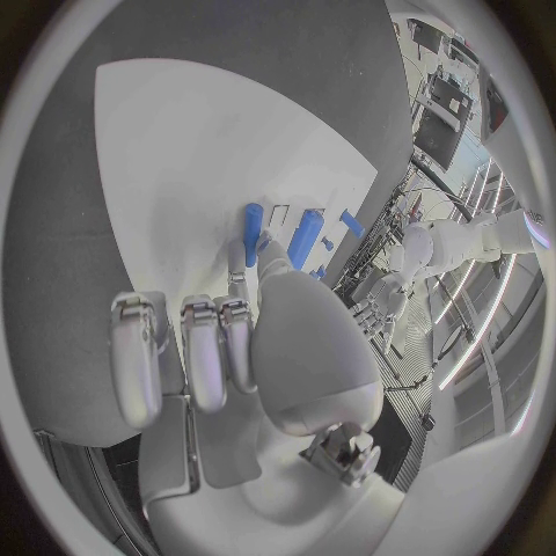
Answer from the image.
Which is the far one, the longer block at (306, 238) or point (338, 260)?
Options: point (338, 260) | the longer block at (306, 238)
point (338, 260)
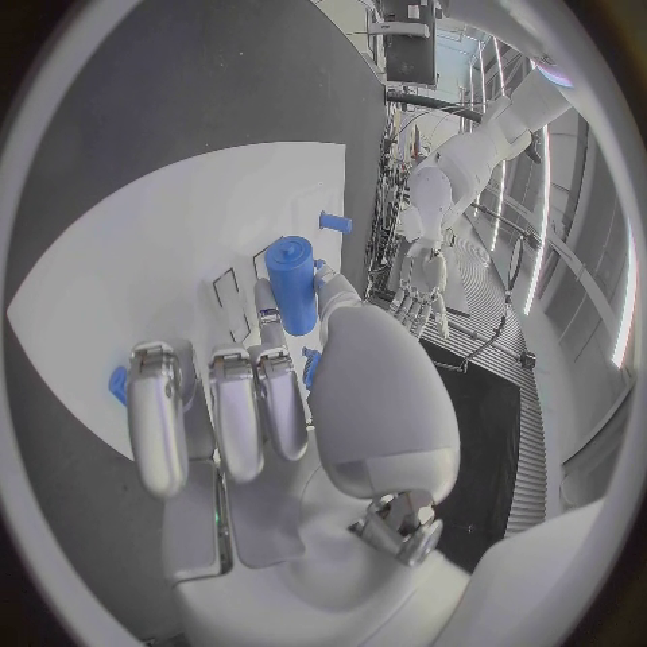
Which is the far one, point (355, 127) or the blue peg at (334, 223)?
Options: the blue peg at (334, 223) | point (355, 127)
point (355, 127)
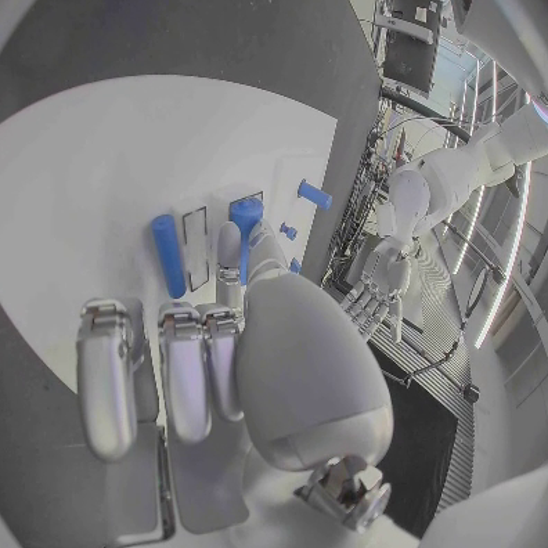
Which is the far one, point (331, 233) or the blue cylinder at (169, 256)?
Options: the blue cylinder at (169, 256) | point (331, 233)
point (331, 233)
